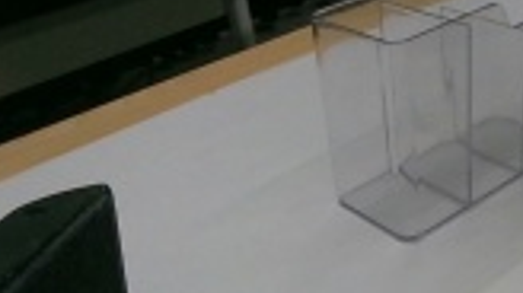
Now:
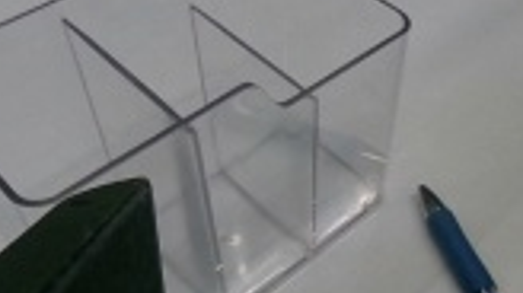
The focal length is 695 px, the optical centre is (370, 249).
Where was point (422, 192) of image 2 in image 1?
out of view
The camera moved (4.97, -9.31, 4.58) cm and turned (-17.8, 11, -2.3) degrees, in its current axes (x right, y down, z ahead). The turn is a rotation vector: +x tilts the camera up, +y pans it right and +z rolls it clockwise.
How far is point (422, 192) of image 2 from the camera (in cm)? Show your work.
In image 1: out of view, so can't triangulate
Estimated depth ≈ 28.0 cm
